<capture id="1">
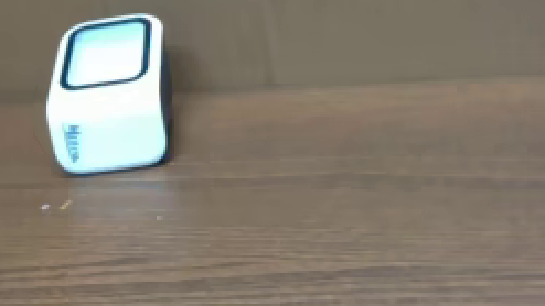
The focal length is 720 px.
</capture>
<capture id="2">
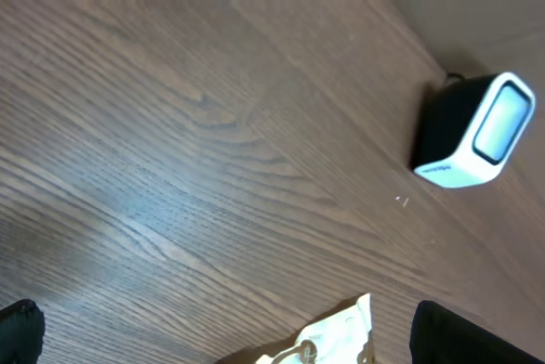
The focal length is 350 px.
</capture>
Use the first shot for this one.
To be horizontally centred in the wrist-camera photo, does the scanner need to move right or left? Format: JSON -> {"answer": "right"}
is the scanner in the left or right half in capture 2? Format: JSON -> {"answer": "right"}
